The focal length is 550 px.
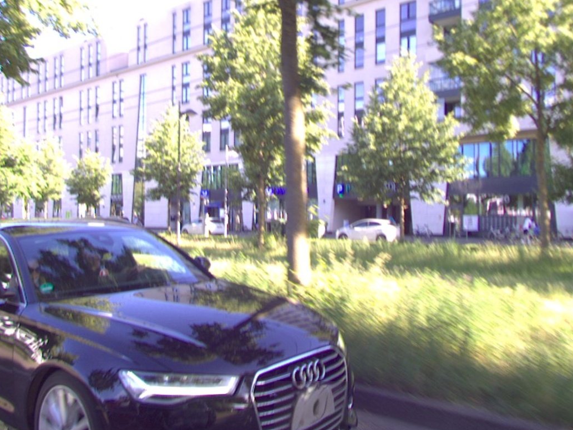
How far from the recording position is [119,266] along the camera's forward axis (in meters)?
5.09

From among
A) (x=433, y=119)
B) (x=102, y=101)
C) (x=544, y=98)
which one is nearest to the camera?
(x=544, y=98)

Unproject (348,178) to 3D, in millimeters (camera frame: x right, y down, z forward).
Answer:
(3226, -1879, 29563)

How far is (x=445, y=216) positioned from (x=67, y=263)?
40.6 m

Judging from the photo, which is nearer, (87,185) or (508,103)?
(508,103)

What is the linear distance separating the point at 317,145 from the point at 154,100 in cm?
4883

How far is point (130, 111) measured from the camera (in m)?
67.8

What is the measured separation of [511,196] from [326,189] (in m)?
15.6

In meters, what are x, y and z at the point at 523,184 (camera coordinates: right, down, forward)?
(16.45, -2.10, 39.58)

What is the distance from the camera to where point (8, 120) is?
42.6 meters

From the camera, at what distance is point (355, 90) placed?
6530mm

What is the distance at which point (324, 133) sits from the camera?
22239mm

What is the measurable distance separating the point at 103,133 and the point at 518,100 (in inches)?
2478

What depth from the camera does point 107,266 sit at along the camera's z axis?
5.06m

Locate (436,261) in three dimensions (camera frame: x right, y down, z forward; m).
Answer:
(4.22, 1.25, 15.95)

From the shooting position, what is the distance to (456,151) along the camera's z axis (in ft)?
93.8

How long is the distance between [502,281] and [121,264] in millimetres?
9613

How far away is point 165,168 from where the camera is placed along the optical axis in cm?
4156

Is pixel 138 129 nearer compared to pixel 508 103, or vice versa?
pixel 508 103

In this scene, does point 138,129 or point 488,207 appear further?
point 138,129

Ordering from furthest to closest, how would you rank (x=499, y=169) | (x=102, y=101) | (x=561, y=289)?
(x=102, y=101) → (x=499, y=169) → (x=561, y=289)

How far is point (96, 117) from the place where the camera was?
2875 inches

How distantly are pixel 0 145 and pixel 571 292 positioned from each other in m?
39.8
